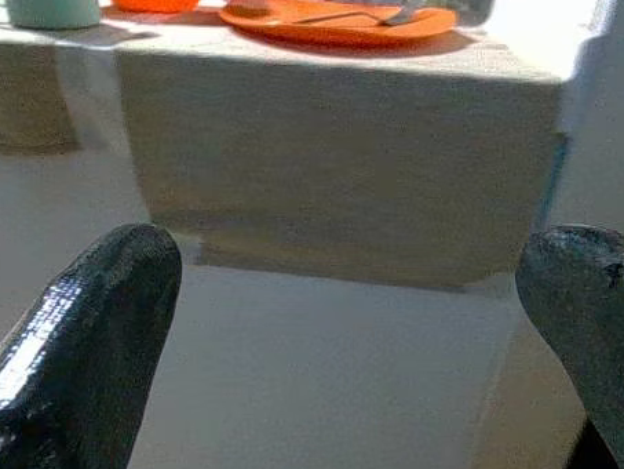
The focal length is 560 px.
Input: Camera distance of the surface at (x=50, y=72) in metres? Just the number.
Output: 0.40
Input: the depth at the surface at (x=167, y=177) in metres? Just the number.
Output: 0.43
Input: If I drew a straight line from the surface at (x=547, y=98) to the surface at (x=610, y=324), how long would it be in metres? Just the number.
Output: 0.33
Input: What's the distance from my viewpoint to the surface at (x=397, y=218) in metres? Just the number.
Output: 0.43
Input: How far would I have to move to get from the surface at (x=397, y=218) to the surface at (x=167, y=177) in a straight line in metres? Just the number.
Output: 0.18
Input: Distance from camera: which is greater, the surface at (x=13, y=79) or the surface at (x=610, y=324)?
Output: surface at (x=13, y=79)
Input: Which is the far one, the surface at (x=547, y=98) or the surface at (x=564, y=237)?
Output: surface at (x=547, y=98)
